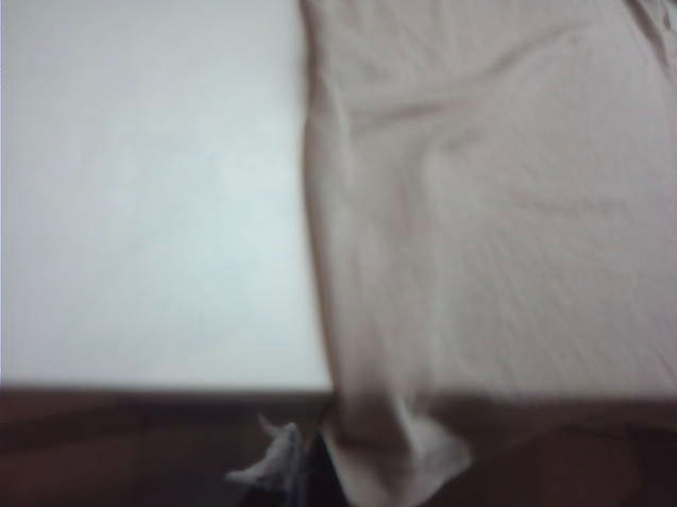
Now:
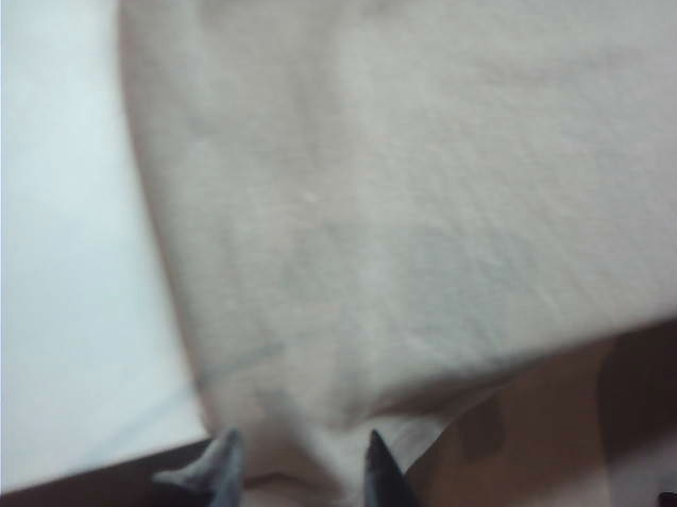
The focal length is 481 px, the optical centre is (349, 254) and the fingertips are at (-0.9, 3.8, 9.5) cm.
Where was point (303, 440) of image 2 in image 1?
[391, 406]
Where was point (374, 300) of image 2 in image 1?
[438, 325]
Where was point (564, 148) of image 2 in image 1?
[569, 258]
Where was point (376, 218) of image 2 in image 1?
[442, 273]
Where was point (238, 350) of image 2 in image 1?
[357, 332]
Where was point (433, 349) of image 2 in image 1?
[475, 372]
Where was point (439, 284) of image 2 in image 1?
[480, 328]
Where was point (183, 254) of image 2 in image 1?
[331, 267]
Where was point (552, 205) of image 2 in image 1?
[559, 295]
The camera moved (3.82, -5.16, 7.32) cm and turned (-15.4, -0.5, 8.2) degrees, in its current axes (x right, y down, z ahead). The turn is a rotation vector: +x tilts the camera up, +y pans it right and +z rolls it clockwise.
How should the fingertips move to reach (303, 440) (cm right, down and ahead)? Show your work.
Match in image 1: (391, 406)
Lens distortion: small
Without the rotation = (391, 406) rotated by (15.4, 0.5, -8.2) degrees = (405, 265)
Shift in y = 265 - 440 = -175 px
Pixels from centre = 265 - 254 = 11 px
Depth = (focal length * move down - pixels from centre * move ahead) / shift = (481 * (-5.16) - 11 * 7.32) / (-175) = (-2481.96 - 80.52) / (-175) = -2562.48 / (-175) = 14.6 cm
Right of the camera = (x - centre x) * depth / focal length = (303 - 349) * 14.6 / 481 = -1.4 cm
Down from the camera = (y - centre y) * depth / focal length = (440 - 254) * 14.6 / 481 = 5.6 cm
Offset = (right, down, depth) - fingertips = (-1.4, 5.6, 14.6) - (-0.9, 3.8, 9.5) = (-0.5, 1.8, 5.1) cm
Between the fingers? no
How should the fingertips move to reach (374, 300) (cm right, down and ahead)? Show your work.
Match in image 1: (438, 325)
Lens distortion: small
Without the rotation = (438, 325) rotated by (15.4, 0.5, -8.2) degrees = (442, 182)
Shift in y = 182 - 300 = -118 px
Pixels from centre = 182 - 254 = -72 px
Depth = (focal length * move down - pixels from centre * move ahead) / shift = (481 * (-5.16) - (-72) * 7.32) / (-118) = (-2481.96 - (-527.04)) / (-118) = -1954.92 / (-118) = 16.6 cm
Right of the camera = (x - centre x) * depth / focal length = (374 - 349) * 16.6 / 481 = 0.9 cm
Down from the camera = (y - centre y) * depth / focal length = (300 - 254) * 16.6 / 481 = 1.6 cm
Offset = (right, down, depth) - fingertips = (0.9, 1.6, 16.6) - (-0.9, 3.8, 9.5) = (1.8, -2.2, 7.1) cm
Between the fingers? no
